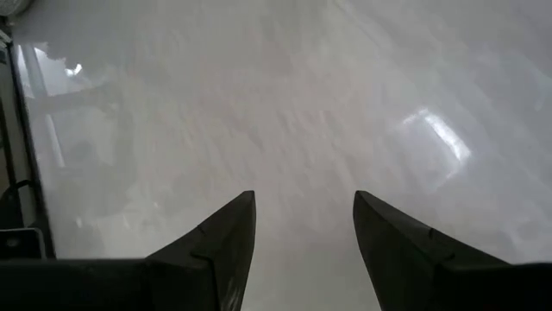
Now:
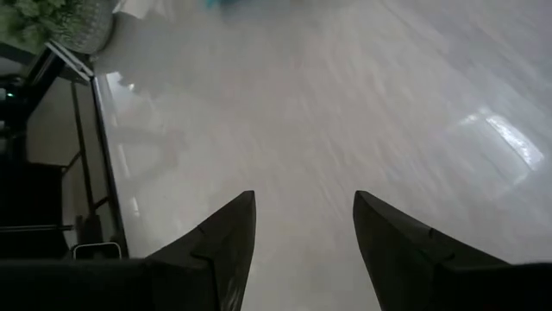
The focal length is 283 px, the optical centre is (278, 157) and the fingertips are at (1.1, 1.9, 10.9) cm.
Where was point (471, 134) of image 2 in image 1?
[411, 132]
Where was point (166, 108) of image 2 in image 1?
[106, 88]
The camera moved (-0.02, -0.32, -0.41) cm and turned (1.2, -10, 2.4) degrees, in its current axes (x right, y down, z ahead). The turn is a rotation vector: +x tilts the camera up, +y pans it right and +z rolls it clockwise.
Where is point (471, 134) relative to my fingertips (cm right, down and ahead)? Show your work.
Same point in image 1: (411, 132)
Lens distortion: small
With the camera's turn undone = (411, 132) rotated by (-1.2, 10, -2.4) degrees = (476, 128)
Parallax in y = 128 - 134 = -6 px, too small to triangulate
Depth by eye: about 15.7 cm
Right of the camera = (x - centre x) * depth / focal length = (471 - 278) * 15.7 / 283 = 10.7 cm
Down from the camera = (y - centre y) * depth / focal length = (134 - 157) * 15.7 / 283 = -1.3 cm
From the fingertips = (right, down, depth) - fingertips = (10.7, -1.3, 15.7) - (1.1, 1.9, 10.9) = (9.6, -3.2, 4.8) cm
Would closing now pinch that exact spot? no
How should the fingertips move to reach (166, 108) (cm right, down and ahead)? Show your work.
Same point in image 1: (106, 88)
Lens distortion: small
With the camera's turn undone = (106, 88) rotated by (-1.2, 10, -2.4) degrees = (166, 105)
Parallax in y = 105 - 108 = -3 px, too small to triangulate
Depth by eye: about 31.7 cm
Right of the camera: about -12.7 cm
Down from the camera: about -5.5 cm
From the fingertips = (right, down, depth) - fingertips = (-12.7, -5.5, 31.7) - (1.1, 1.9, 10.9) = (-13.8, -7.4, 20.8) cm
Would closing now pinch that exact spot? no
